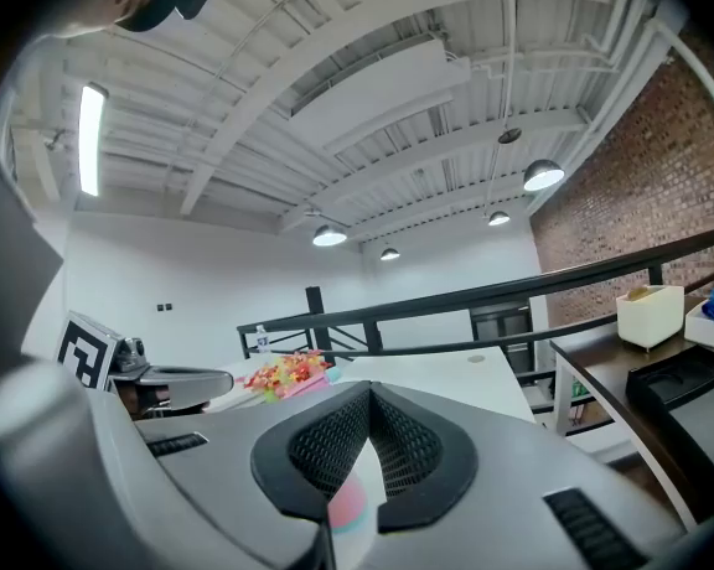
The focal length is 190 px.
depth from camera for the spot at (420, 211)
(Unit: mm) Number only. 3861
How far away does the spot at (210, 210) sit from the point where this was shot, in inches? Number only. 95.1
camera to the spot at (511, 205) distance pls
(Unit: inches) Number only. 149.9
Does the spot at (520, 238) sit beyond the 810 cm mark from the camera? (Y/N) N
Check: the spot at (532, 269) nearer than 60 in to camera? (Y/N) N
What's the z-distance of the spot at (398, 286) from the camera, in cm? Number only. 541.7
